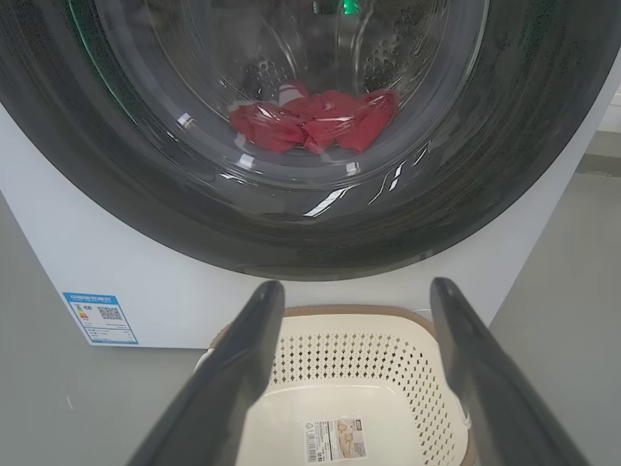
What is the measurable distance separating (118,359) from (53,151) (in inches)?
13.63

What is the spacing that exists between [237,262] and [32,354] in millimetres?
396

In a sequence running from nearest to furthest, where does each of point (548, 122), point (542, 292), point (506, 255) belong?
point (548, 122)
point (506, 255)
point (542, 292)

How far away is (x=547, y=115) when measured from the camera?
260mm

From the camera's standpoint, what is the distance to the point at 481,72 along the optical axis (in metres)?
0.273

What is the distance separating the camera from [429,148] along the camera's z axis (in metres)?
0.318

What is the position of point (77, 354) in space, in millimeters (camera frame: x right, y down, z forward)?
(-332, 175, 558)

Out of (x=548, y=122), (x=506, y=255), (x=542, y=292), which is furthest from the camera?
(x=542, y=292)

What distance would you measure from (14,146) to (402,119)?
1.171ft

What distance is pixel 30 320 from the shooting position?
599 millimetres

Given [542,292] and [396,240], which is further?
[542,292]

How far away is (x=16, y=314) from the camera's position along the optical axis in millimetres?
607

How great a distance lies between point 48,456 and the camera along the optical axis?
17.82 inches

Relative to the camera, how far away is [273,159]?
382mm

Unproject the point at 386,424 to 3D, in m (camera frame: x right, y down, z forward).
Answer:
(0.098, 0.249, 0.468)

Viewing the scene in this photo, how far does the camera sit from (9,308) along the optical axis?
61.5cm

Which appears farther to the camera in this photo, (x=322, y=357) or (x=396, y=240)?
(x=322, y=357)

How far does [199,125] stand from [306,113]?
107mm

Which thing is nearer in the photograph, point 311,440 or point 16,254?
point 311,440

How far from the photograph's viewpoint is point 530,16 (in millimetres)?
234

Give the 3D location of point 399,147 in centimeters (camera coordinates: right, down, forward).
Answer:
(8.2, -8.0, 33.4)

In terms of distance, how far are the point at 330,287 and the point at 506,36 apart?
1.031 feet

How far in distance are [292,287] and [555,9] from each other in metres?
0.366
